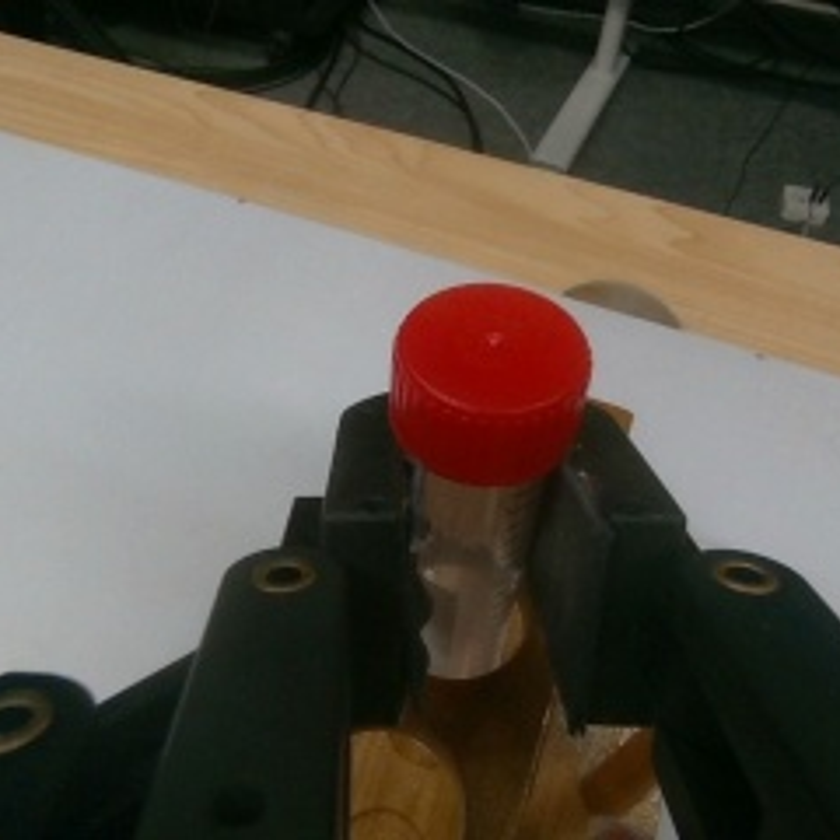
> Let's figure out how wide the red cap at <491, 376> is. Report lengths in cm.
Approximately 1.7cm.
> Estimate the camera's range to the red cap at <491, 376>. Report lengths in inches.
Approximately 2.5in.
